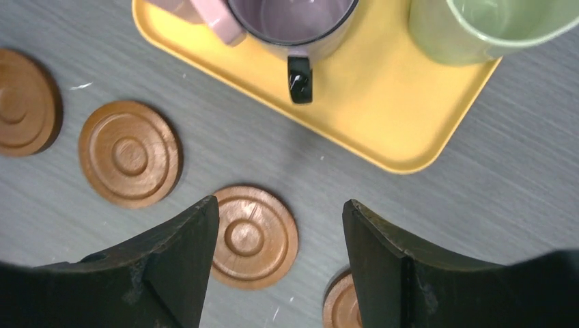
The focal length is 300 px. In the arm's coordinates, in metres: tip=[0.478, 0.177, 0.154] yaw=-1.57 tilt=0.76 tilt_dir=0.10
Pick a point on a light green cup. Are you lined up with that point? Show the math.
Light green cup: at (467, 32)
Spot straight below the gripper: (296, 169)
Error right in the image ≈ 0.105 m
Error up in the image ≈ 0.093 m
Image right, in the arm's axes = (cos(yaw), sin(yaw)) = (cos(-1.57), sin(-1.57)) = (0.001, -1.000)
Image up, in the arm's axes = (-sin(yaw), cos(yaw)) = (1.000, 0.001)
Move = error right × image right + error up × image up = 0.105 × (0.001, -1.000) + 0.093 × (1.000, 0.001) = (0.093, -0.105) m
New position = tip + move = (0.478, 0.177) + (0.093, -0.105) = (0.571, 0.072) m
Distance to move = √(0.093² + (-0.105)²) = 0.140 m
Lined up (within 0.02 m)? 0.140 ≥ 0.02, so no
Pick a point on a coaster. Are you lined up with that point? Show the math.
Coaster: at (256, 249)
Spot straight below the gripper: (296, 169)
Error right in the image ≈ -0.040 m
Error up in the image ≈ -0.082 m
Image right, in the arm's axes = (cos(yaw), sin(yaw)) = (cos(-1.57), sin(-1.57)) = (0.001, -1.000)
Image up, in the arm's axes = (-sin(yaw), cos(yaw)) = (1.000, 0.001)
Move = error right × image right + error up × image up = -0.040 × (0.001, -1.000) + (-0.082) × (1.000, 0.001) = (-0.082, 0.040) m
New position = tip + move = (0.478, 0.177) + (-0.082, 0.040) = (0.396, 0.217) m
Distance to move = √((-0.082)² + 0.040²) = 0.091 m
Lined up (within 0.02 m)? 0.091 ≥ 0.02, so no
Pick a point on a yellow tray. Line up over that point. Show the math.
Yellow tray: at (388, 108)
Spot straight below the gripper: (296, 169)
Error right in the image ≈ 0.083 m
Error up in the image ≈ 0.056 m
Image right, in the arm's axes = (cos(yaw), sin(yaw)) = (cos(-1.57), sin(-1.57)) = (0.001, -1.000)
Image up, in the arm's axes = (-sin(yaw), cos(yaw)) = (1.000, 0.001)
Move = error right × image right + error up × image up = 0.083 × (0.001, -1.000) + 0.056 × (1.000, 0.001) = (0.056, -0.083) m
New position = tip + move = (0.478, 0.177) + (0.056, -0.083) = (0.534, 0.094) m
Distance to move = √(0.056² + (-0.083)²) = 0.100 m
Lined up before moving (within 0.02 m)? 0.100 ≥ 0.02, so no
